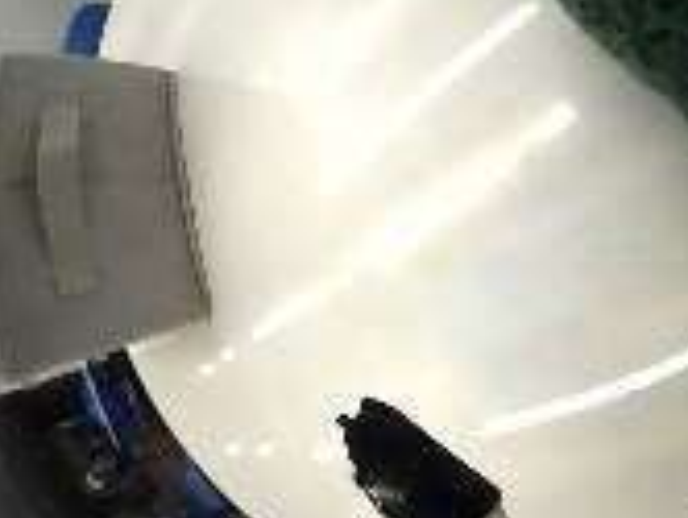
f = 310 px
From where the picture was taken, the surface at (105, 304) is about 17.8 cm away.
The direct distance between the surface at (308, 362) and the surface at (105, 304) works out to 14.0 cm.
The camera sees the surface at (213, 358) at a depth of 25.9 cm.
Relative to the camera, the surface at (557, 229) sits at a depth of 8.4 cm.
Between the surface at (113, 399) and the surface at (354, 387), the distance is 332.2 cm.
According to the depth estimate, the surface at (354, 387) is 15.5 cm from the camera.
